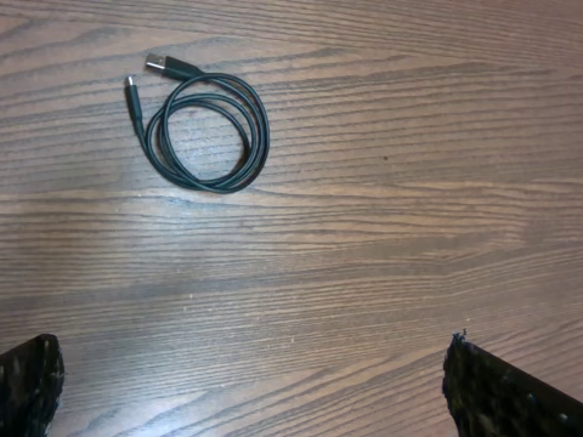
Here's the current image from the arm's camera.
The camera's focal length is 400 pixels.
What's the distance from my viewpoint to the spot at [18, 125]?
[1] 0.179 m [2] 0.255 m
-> 2
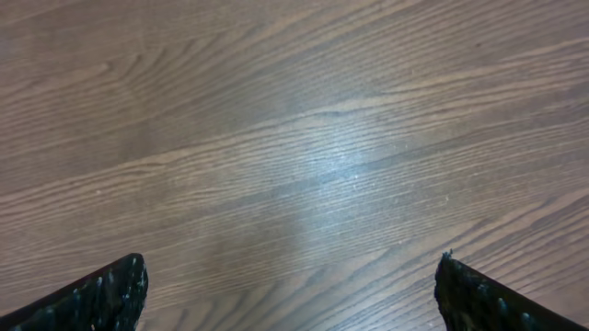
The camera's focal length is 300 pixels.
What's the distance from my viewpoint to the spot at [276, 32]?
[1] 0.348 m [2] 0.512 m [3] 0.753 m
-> 1
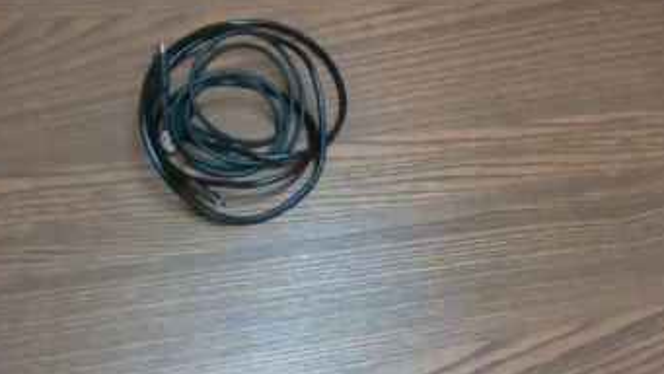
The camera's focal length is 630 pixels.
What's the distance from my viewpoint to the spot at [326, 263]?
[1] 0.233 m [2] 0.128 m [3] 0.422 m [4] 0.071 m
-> 3
